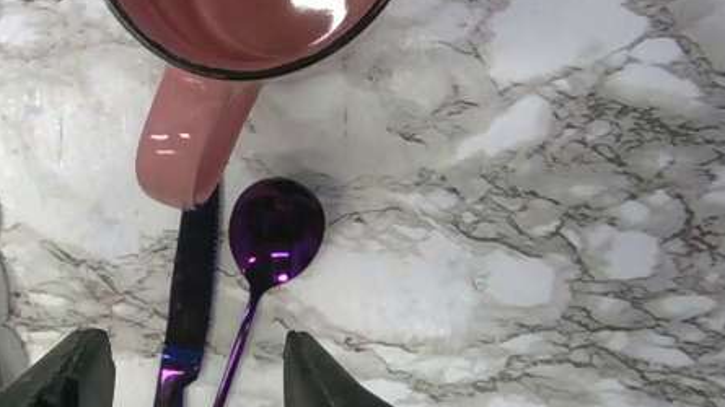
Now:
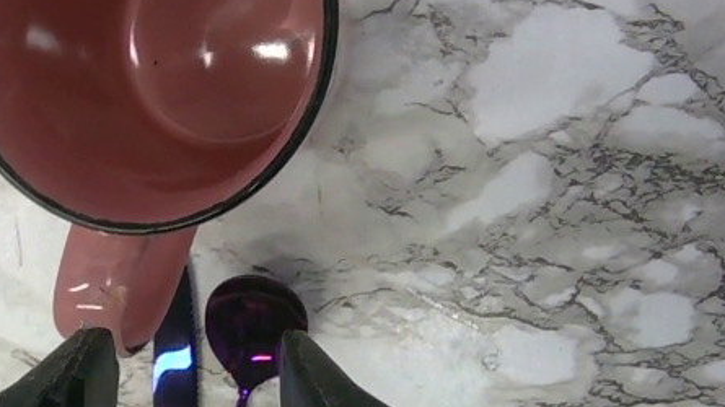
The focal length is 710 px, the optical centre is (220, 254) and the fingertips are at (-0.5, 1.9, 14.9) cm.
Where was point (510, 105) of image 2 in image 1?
[523, 51]
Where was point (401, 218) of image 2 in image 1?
[416, 145]
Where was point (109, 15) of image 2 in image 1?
out of view
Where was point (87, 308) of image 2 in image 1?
[163, 153]
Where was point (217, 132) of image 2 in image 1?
[259, 46]
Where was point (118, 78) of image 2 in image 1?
out of view
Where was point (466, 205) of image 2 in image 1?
[474, 138]
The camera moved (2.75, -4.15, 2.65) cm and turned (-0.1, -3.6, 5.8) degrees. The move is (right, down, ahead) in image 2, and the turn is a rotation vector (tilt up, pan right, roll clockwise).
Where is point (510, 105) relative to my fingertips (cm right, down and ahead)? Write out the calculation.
Same point in image 1: (523, 51)
Lens distortion: small
With the camera's turn undone = (523, 51) rotated by (0.1, 3.6, -5.8) degrees = (554, 11)
Parallax in y = 11 - 105 = -94 px
Pixels from centre = 11 - 254 = -243 px
Depth = (focal length * move down - pixels from centre * move ahead) / parallax = (710 * (-4.15) - (-243) * 2.65) / (-94) = (-2946.5 - (-643.95)) / (-94) = -2302.55 / (-94) = 24.5 cm
Right of the camera = (x - centre x) * depth / focal length = (510 - 220) * 24.5 / 710 = 10.0 cm
Down from the camera = (y - centre y) * depth / focal length = (105 - 254) * 24.5 / 710 = -5.1 cm
From the fingertips = (right, down, depth) - fingertips = (10.0, -5.1, 24.5) - (-0.5, 1.9, 14.9) = (10.5, -7.0, 9.6) cm
Would the fingertips close on that exact spot? no
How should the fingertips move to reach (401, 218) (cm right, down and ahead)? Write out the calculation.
Same point in image 1: (416, 145)
Lens distortion: small
With the camera's turn undone = (416, 145) rotated by (0.1, 3.6, -5.8) degrees = (452, 120)
Parallax in y = 120 - 218 = -98 px
Pixels from centre = 120 - 254 = -134 px
Depth = (focal length * move down - pixels from centre * move ahead) / parallax = (710 * (-4.15) - (-134) * 2.65) / (-98) = (-2946.5 - (-355.1)) / (-98) = -2591.4 / (-98) = 26.4 cm
Right of the camera = (x - centre x) * depth / focal length = (401 - 220) * 26.4 / 710 = 6.7 cm
Down from the camera = (y - centre y) * depth / focal length = (218 - 254) * 26.4 / 710 = -1.3 cm
From the fingertips = (right, down, depth) - fingertips = (6.7, -1.3, 26.4) - (-0.5, 1.9, 14.9) = (7.2, -3.2, 11.5) cm
Would the fingertips close on that exact spot? no
